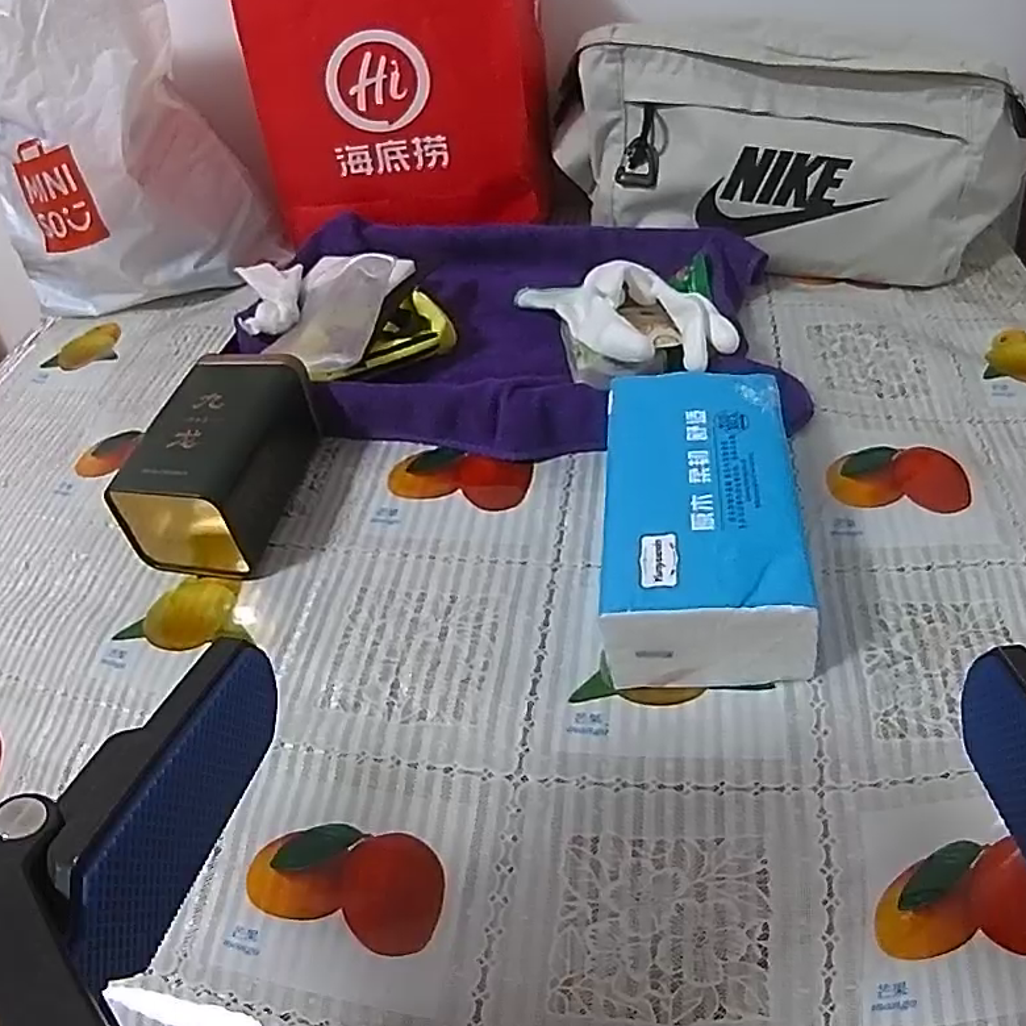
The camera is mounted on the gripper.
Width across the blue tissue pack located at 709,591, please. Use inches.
That'd be about 3.3 in.
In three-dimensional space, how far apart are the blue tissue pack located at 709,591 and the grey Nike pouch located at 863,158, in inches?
I get 15.1 in.
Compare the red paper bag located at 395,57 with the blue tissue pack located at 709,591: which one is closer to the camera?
The blue tissue pack.
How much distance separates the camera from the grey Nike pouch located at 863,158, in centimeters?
55.7 cm.
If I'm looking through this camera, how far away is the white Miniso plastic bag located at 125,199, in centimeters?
Around 53.7 cm.
